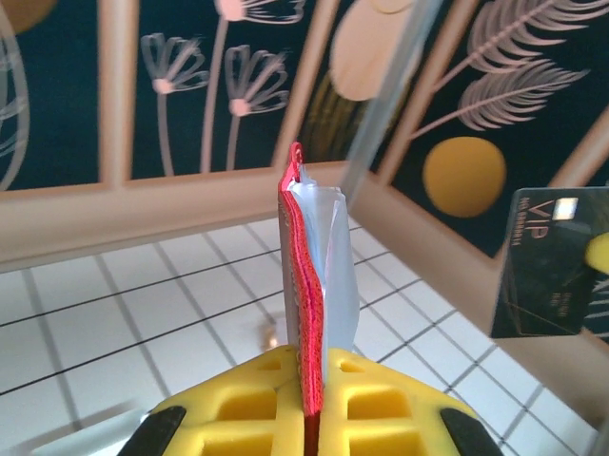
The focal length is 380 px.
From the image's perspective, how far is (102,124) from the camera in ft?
1.829

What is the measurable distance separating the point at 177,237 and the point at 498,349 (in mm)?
673

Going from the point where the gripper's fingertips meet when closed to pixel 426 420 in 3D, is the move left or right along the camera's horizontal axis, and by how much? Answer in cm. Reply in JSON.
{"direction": "right", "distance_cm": 1.9}

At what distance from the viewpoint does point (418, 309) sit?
773 millimetres

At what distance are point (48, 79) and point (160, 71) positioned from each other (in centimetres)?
14.7

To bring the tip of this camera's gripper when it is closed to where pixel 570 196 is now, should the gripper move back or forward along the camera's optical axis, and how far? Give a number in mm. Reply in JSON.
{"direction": "forward", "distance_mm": 88}

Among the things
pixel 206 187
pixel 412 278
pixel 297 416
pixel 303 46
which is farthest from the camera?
pixel 412 278

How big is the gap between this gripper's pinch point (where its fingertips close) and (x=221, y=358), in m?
0.496

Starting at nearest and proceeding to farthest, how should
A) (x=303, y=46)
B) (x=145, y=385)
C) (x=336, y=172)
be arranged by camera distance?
(x=145, y=385) → (x=303, y=46) → (x=336, y=172)

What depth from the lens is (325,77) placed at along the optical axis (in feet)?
2.540

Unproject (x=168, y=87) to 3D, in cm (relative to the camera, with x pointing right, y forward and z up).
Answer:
(-21.0, 58.6, 22.3)

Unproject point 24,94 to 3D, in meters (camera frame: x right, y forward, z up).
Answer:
(-0.356, 0.476, 0.174)

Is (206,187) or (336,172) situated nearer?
(206,187)

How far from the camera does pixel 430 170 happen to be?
872 mm

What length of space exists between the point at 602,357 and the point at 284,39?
0.813 metres

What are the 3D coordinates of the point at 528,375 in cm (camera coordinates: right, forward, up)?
(43.0, 71.0, -27.8)

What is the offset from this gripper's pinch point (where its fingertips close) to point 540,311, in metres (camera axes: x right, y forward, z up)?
(0.128, 0.109, -0.010)

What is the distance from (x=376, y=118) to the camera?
93.1 centimetres

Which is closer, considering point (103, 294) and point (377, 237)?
point (103, 294)

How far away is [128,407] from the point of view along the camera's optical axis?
45.7 cm

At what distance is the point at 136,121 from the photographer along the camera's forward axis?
0.586 m

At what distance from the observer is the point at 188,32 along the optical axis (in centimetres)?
55.4

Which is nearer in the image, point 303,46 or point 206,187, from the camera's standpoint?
point 303,46

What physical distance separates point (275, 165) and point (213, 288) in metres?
0.321

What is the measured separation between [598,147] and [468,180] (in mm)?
230

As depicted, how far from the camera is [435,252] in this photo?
2.947 feet

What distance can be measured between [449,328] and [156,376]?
1.811 ft
